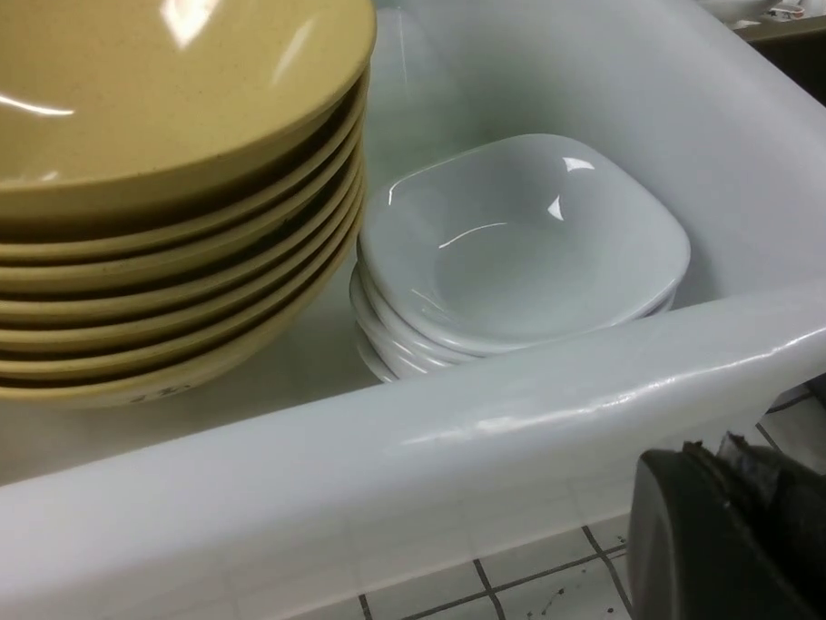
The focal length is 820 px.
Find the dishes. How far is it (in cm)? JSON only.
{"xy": [518, 238], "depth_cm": 36.0}
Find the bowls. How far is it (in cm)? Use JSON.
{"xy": [83, 103], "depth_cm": 34.5}
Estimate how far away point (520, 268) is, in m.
0.347
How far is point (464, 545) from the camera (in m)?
0.285
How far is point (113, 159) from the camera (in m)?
0.334
